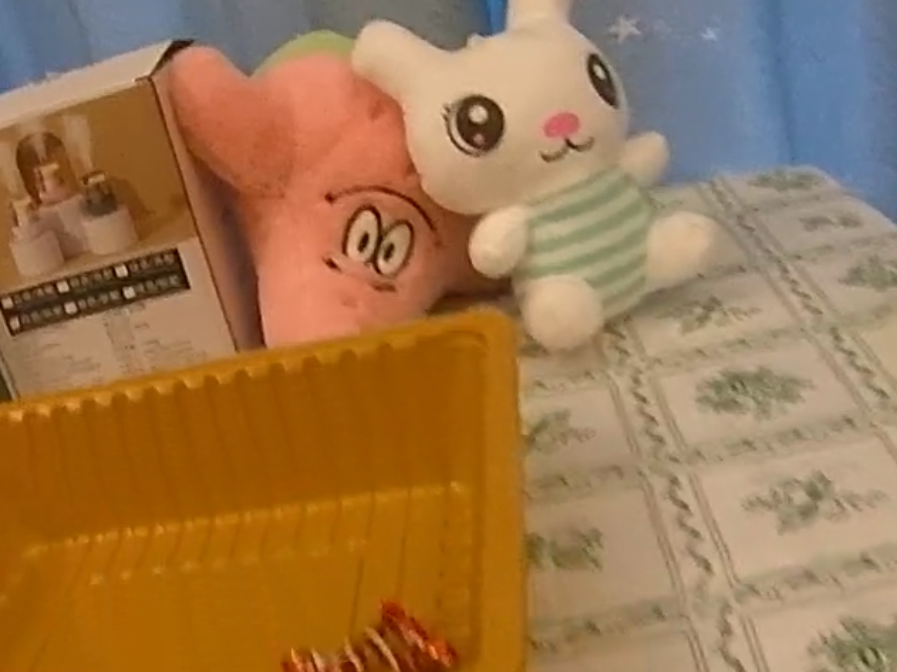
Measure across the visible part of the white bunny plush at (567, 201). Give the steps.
True size: about 15.7 cm
Edge pixels: (471, 40), (629, 305)
Apparent size = sqrt((629 - 471)^2 + (305 - 40)^2) = 309 px
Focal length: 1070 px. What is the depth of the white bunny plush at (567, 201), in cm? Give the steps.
Depth = focal length * true size / apparent size = 1070 * 15.7 / 309 = 54.4 cm
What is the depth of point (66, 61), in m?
0.835
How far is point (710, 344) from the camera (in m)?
0.511
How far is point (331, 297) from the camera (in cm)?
52.6
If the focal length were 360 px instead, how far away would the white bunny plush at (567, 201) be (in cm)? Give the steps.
Depth = focal length * true size / apparent size = 360 * 15.7 / 309 = 18.3 cm
